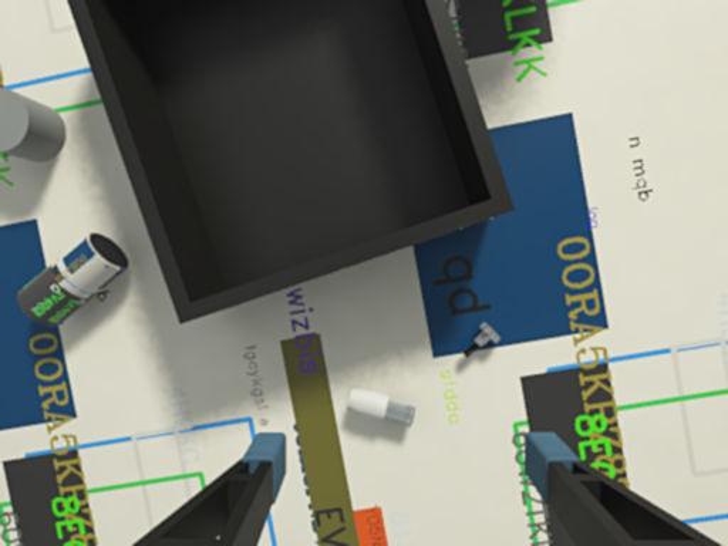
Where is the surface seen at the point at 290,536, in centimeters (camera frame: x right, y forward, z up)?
(-4.1, 26.5, -14.9)

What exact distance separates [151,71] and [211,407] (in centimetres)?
18.7

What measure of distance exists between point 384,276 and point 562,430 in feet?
0.42

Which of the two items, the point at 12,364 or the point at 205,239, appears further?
the point at 12,364

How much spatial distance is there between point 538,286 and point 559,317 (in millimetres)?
20

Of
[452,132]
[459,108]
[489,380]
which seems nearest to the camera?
[459,108]

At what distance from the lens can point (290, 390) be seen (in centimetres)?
26.2

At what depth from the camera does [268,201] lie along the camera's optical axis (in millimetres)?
255

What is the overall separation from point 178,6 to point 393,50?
4.67 inches

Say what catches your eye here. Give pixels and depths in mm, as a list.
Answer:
- plug [381, 407]: 245 mm
- battery [73, 279]: 241 mm
- cylinder [29, 128]: 238 mm
- bin [289, 135]: 253 mm
- bolt [482, 339]: 246 mm

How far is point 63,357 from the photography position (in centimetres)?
26.9

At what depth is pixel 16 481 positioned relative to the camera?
0.899ft

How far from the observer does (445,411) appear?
257 mm

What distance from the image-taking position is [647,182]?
24.6 centimetres

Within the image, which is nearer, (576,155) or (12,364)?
(576,155)

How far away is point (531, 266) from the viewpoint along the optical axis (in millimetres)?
251

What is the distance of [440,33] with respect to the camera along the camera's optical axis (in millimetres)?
197

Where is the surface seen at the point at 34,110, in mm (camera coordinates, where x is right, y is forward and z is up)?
(-169, 242, 84)
